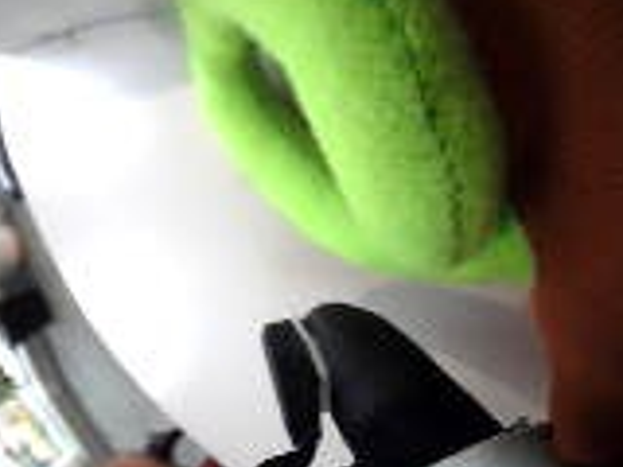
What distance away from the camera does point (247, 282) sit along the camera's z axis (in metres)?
0.139

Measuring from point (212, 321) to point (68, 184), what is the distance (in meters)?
0.135

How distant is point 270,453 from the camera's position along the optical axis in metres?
0.176

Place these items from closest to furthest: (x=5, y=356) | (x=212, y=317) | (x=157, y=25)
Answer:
(x=157, y=25) < (x=212, y=317) < (x=5, y=356)

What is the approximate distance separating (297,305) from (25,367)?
2.820 m

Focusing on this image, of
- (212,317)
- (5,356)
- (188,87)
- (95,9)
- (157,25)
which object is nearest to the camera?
(95,9)

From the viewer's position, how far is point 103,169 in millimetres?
142

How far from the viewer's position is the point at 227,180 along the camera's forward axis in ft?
0.408

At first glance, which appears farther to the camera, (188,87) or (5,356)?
(5,356)

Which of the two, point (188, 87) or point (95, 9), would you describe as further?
point (188, 87)

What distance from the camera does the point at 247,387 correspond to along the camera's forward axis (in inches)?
6.38

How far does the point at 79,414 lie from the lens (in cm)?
186.2

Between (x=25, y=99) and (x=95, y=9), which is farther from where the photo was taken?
(x=25, y=99)

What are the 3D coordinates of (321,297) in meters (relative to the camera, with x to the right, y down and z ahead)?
(0.005, 0.027, 0.131)

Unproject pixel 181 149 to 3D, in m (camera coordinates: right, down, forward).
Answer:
(-0.058, -0.039, 0.125)

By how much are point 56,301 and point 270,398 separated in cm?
207.5

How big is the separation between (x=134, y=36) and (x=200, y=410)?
0.727ft

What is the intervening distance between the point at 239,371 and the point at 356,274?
0.297ft

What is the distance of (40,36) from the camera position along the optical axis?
0.048 m

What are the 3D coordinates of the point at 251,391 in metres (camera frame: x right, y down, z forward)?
(-0.030, 0.091, 0.162)

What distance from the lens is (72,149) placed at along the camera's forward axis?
145mm

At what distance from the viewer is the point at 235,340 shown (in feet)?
0.501

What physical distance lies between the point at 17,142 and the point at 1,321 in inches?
77.93
